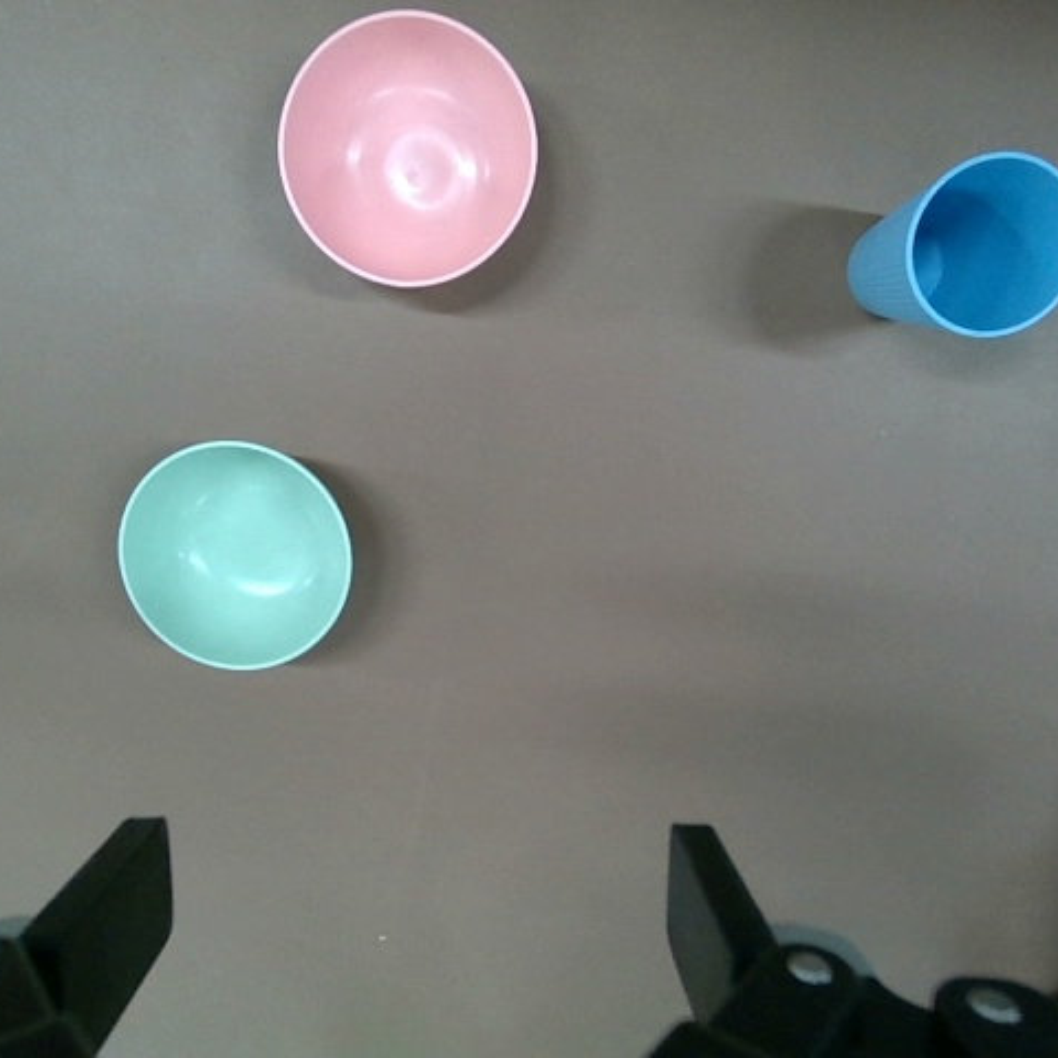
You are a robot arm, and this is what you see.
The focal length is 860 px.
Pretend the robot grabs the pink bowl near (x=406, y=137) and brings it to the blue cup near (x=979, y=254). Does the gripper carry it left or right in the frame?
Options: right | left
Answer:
right
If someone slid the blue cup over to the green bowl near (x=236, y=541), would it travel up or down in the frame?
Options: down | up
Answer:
down
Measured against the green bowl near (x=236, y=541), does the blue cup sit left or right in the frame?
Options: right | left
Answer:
right
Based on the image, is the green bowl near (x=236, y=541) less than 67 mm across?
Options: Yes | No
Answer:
No
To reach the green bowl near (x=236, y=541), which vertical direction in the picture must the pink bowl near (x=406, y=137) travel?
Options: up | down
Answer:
down
